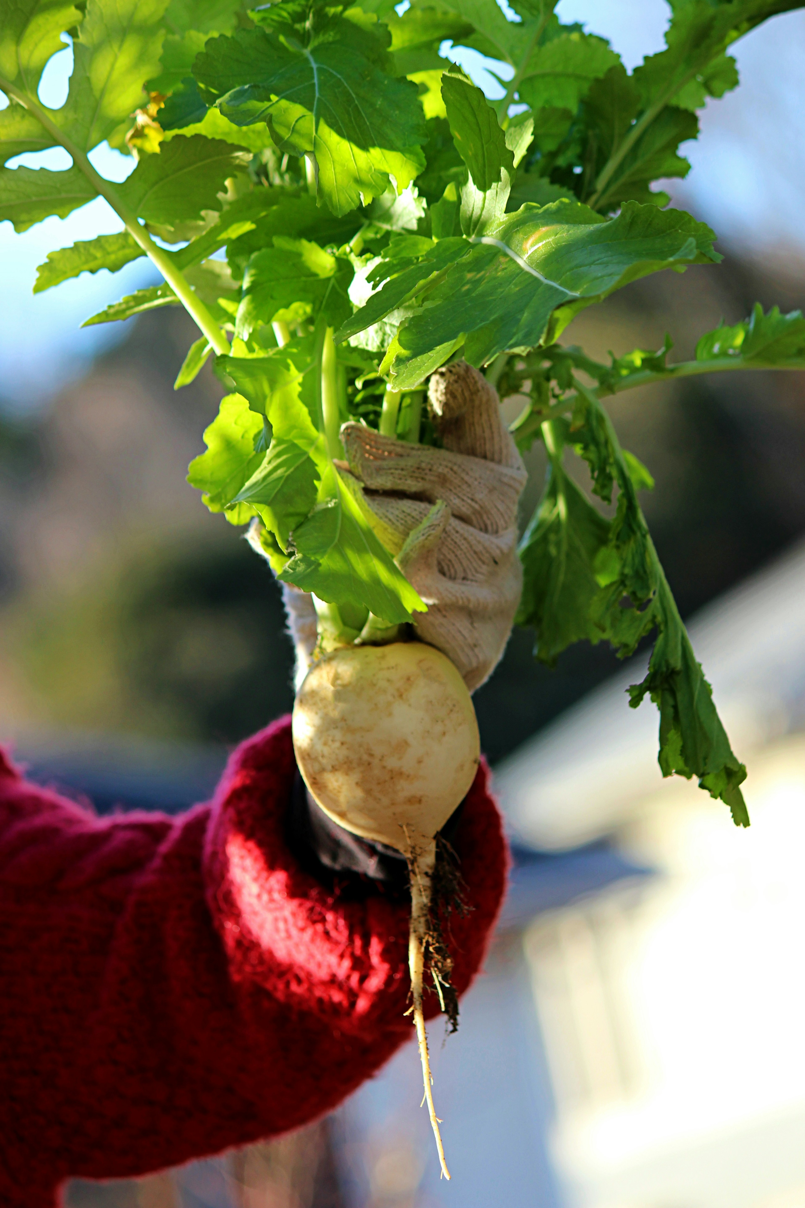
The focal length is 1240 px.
**Question:** From the white turnip at pixel (391, 768), how far is the black sleeve cuff at pixel (344, 847)? [centimetres] Tell me briefly.
**Answer:** 7.1cm

**Question:** depth of the white knit glove
[centimetres] Answer in a sentence.
**Answer:** It's roughly 49.2cm from the lens.

**Question:** Give me the range from the camera to the black sleeve cuff at pixel (344, 847). [centimetres] Tell me briefly.
**Answer:** Approximately 51.6cm.

**Question:** Estimate the camera's range to the green leaf at pixel (652, 614). [centimetres] Tell me briefly.
**Answer:** Roughly 45.2cm.

**Question:** Which is the closer of the two, point (681, 236) or point (396, 494)? Answer in a sentence.
**Answer:** That's point (681, 236).

**Question:** Is point (245, 77) more remote from the camera than the red sweater cuff at pixel (320, 918)?
**Answer:** No

**Question:** how far the green leaf at pixel (652, 614) from the white knit glove at pixel (447, 530)
[centimetres] Tell me briefly.
**Answer:** About 9.0cm.

**Question:** How far is point (238, 1017) beyond the white turnip at pixel (391, 768) as seen from the camera? [centimetres] Tell me briefly.
**Answer:** Close to 8.7cm.

